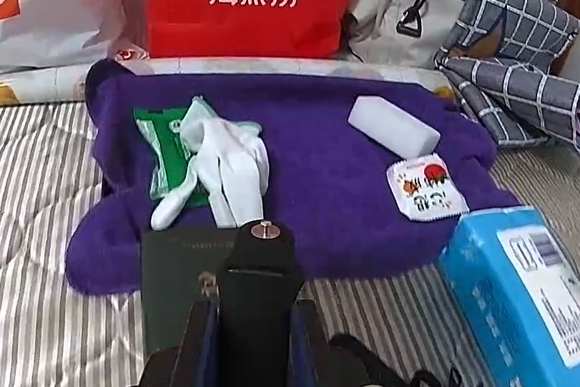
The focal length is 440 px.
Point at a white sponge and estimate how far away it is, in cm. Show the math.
Position in the image: (392, 124)
Edges: (353, 105), (432, 152)
Apparent size = √((432 − 353)² + (152 − 105)²) = 92 px
Real size ≈ 8.8 cm
Depth = focal length × real size ÷ apparent size = 440 × 8.8 ÷ 92 = 42.1 cm
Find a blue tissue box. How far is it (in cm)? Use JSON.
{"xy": [528, 314], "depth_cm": 24.0}
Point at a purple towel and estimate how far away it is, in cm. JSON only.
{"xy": [331, 171], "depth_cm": 38.4}
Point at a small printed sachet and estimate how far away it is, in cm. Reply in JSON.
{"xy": [428, 192], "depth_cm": 36.0}
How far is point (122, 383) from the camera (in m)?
0.243
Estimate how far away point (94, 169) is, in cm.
35.7
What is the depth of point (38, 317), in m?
0.261
